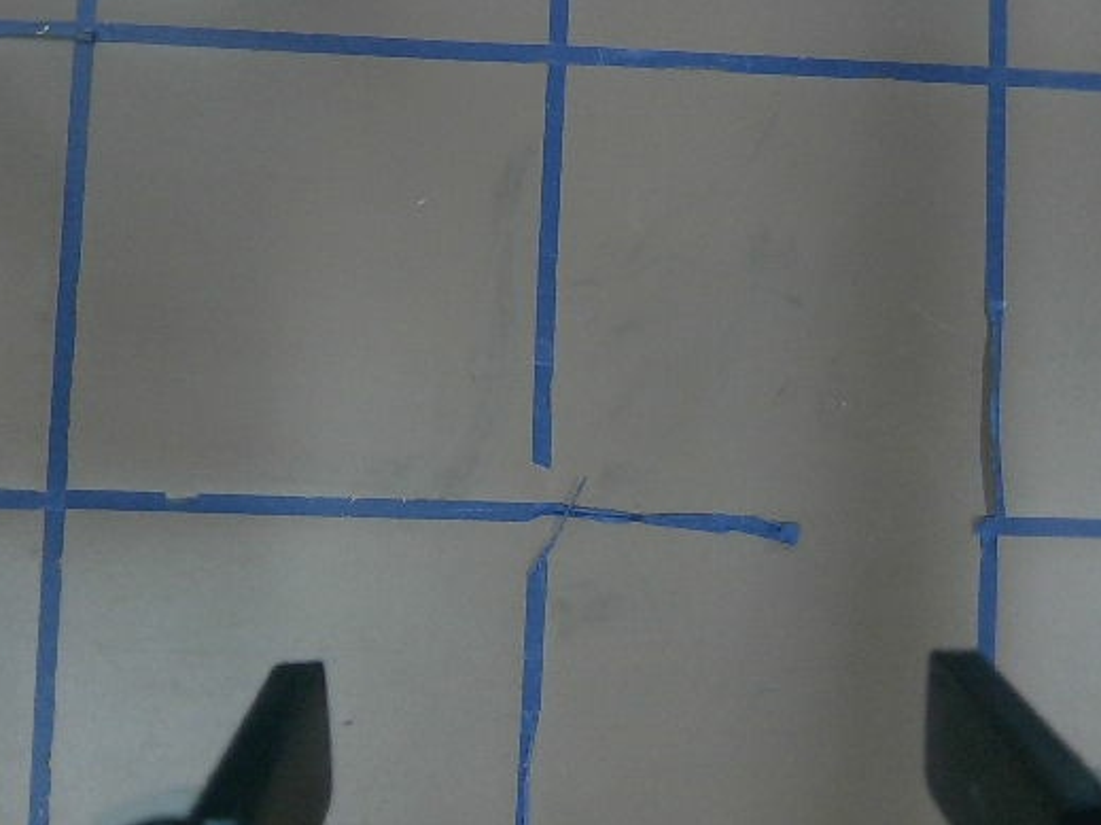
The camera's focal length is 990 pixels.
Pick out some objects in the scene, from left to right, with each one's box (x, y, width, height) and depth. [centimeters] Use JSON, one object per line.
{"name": "blue tape", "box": [532, 66, 34, 401], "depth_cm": 51.0}
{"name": "blue tape", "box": [566, 47, 423, 38], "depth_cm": 51.3}
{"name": "blue tape", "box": [978, 526, 21, 136], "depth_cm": 51.9}
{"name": "blue tape", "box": [984, 81, 24, 241], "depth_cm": 52.4}
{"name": "blue tape", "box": [986, 303, 22, 212], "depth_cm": 51.9}

